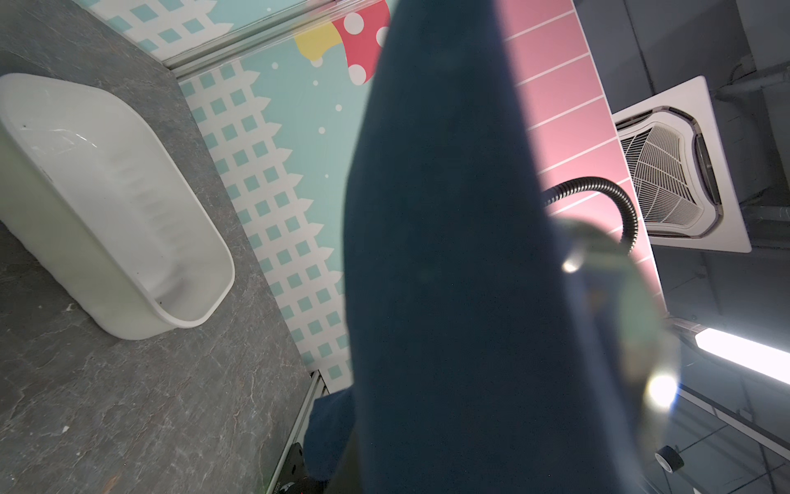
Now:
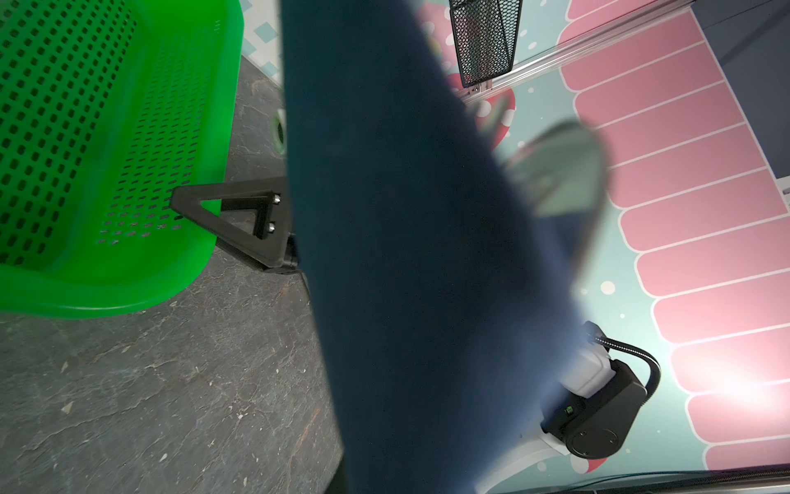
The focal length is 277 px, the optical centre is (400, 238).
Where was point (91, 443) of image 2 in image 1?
out of view
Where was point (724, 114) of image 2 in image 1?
[575, 44]
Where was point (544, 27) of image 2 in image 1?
out of view
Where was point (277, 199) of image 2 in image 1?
moved
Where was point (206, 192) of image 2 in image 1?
moved
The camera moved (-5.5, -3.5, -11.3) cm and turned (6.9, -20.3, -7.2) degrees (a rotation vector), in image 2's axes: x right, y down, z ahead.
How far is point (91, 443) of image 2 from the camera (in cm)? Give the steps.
In image 1: out of view, so can't triangulate
Estimated depth ~ 18.4 cm
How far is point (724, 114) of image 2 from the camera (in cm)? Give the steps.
In image 1: (575, 44)
Lens distortion: small, but non-square pixels can throw off triangulation
Estimated depth ~ 64.8 cm
